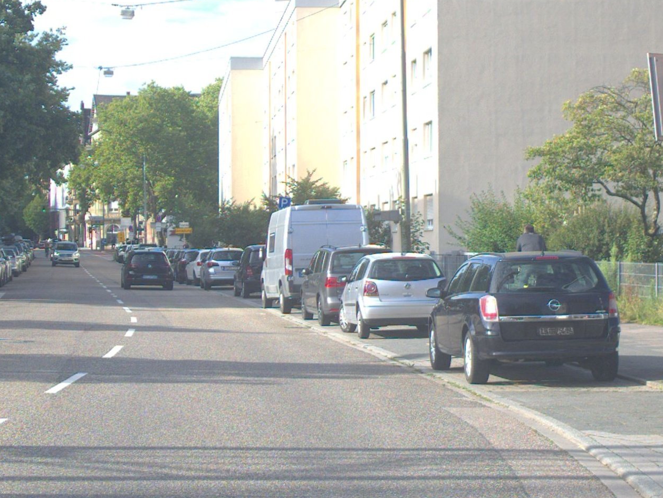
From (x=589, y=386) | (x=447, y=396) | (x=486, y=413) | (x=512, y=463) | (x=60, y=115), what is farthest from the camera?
(x=60, y=115)

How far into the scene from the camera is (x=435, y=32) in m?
71.3

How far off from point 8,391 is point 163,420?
330 cm

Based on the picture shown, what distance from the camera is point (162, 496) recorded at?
10748 mm

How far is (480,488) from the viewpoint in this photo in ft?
36.9

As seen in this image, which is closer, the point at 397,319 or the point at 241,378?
the point at 241,378

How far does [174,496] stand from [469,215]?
5651 cm

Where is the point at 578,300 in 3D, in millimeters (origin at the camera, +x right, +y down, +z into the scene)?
(2710, 562, 19945)

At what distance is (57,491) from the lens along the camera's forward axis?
10863 millimetres

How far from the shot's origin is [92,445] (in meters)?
13.5

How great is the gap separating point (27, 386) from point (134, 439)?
18.3ft

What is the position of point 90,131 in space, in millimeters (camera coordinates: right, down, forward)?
(-9841, -4771, 73588)

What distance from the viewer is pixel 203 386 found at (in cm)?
1970

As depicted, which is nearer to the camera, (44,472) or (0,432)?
(44,472)

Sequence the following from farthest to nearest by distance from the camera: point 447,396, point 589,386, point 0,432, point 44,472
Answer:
point 589,386
point 447,396
point 0,432
point 44,472

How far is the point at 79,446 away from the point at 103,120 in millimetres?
60792

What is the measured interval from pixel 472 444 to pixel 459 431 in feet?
3.60

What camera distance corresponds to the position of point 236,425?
15.3 m

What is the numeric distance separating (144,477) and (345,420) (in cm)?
491

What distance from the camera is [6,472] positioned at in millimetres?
11744

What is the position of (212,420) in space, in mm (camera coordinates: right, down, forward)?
(-1046, 1495, 15856)

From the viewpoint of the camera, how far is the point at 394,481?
1154 centimetres

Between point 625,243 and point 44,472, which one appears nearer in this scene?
point 44,472
